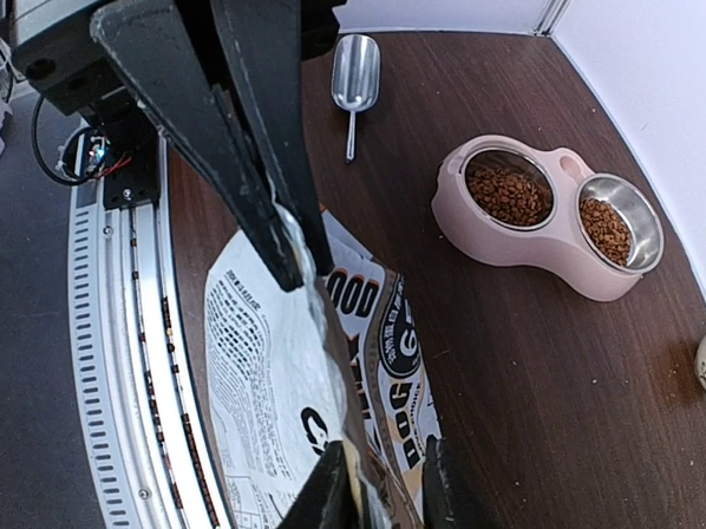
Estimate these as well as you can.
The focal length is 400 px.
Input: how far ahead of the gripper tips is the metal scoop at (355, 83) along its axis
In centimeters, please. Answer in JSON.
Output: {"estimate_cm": 43.7}
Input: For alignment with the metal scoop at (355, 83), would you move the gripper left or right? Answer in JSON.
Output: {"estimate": "left"}
